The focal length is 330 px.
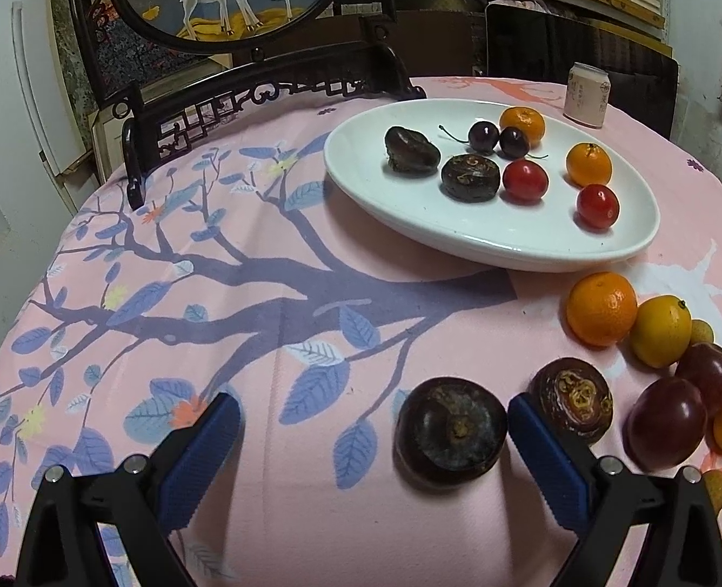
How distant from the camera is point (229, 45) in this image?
0.290 m

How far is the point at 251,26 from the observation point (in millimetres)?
288

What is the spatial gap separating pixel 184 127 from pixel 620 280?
1.508 feet

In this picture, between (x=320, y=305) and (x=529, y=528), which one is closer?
(x=529, y=528)

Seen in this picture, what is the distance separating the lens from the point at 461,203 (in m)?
0.207

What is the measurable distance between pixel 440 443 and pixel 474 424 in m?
0.014

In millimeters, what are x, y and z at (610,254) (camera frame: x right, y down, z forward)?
(120, -20, 126)

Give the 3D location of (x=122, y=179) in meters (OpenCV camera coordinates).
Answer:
(-0.333, -0.159, 0.355)

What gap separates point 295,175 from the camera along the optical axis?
252 mm

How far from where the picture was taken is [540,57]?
169.6cm

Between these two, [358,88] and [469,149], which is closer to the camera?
[469,149]

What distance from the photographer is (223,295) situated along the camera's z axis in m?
0.181

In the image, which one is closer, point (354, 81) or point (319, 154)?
point (319, 154)

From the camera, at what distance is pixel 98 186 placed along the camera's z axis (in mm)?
1045

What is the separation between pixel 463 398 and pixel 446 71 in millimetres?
1184

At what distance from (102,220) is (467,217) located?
37.2 centimetres

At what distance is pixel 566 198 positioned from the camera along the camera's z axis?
0.692 ft
